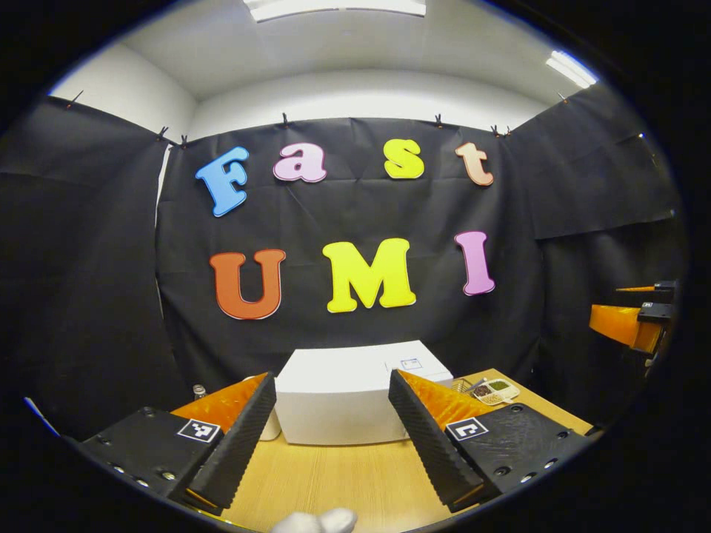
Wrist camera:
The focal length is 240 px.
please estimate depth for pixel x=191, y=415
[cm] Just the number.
6.9
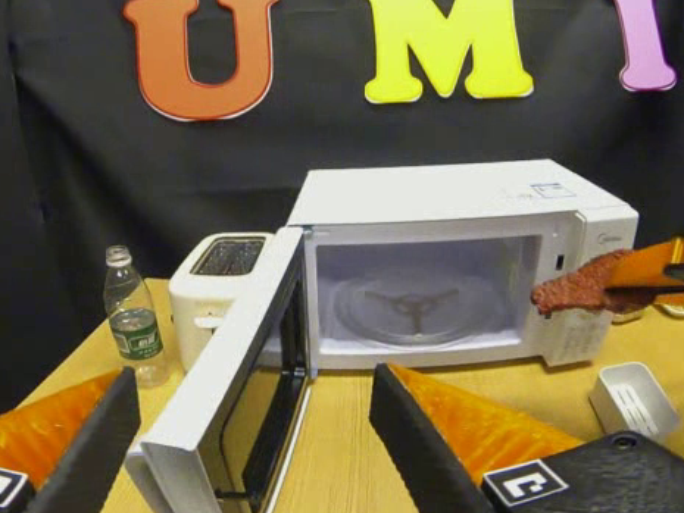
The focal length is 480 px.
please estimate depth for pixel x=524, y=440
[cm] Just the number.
10.7
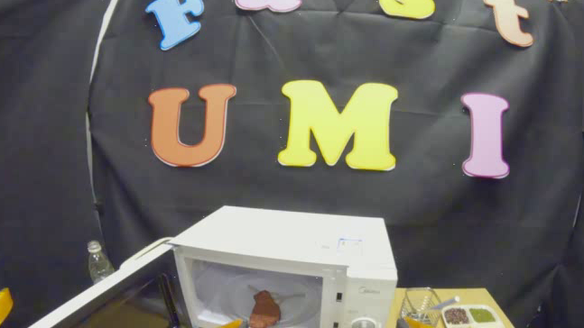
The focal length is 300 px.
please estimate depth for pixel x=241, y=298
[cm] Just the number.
60.0
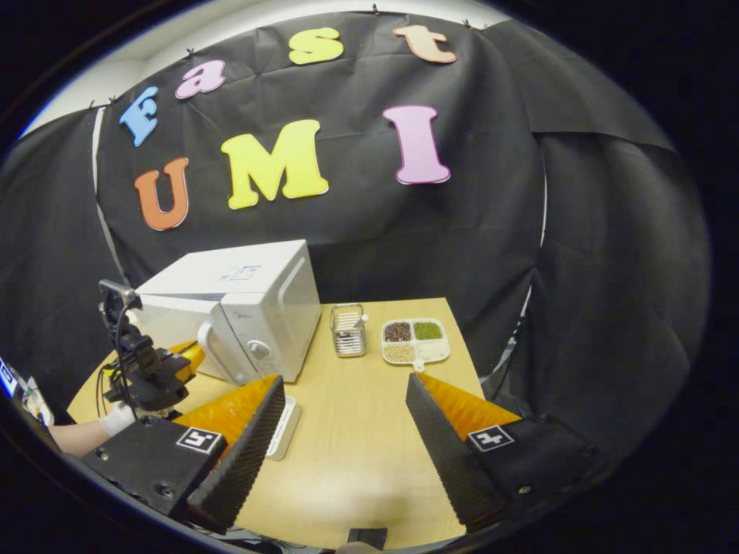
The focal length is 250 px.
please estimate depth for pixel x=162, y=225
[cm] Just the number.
71.5
